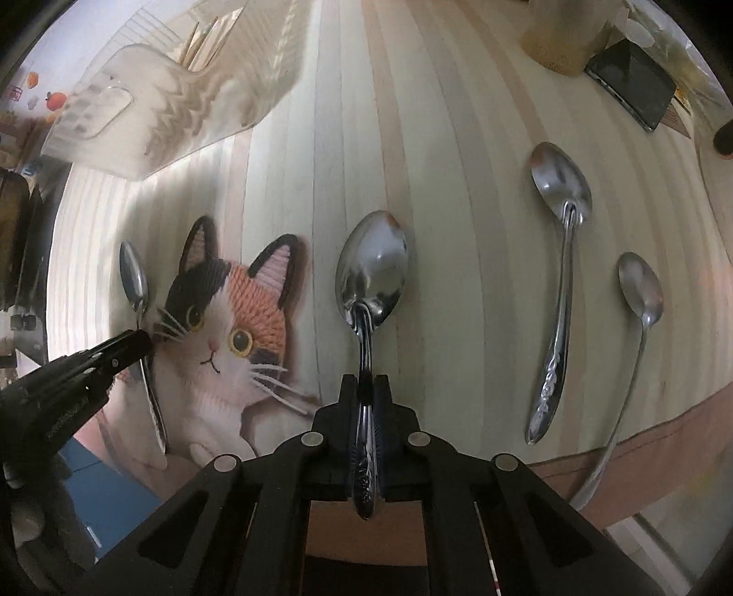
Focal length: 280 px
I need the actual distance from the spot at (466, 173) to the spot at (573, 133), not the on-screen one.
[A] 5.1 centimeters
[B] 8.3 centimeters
[B]
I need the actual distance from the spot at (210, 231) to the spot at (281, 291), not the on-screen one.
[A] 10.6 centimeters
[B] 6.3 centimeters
[B]
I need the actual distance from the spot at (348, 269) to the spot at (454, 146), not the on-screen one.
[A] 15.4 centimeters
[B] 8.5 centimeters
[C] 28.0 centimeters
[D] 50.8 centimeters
[B]
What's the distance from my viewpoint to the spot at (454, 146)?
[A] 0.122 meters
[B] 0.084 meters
[A]
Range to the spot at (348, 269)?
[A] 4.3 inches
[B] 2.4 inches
[A]
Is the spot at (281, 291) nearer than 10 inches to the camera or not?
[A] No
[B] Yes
[B]
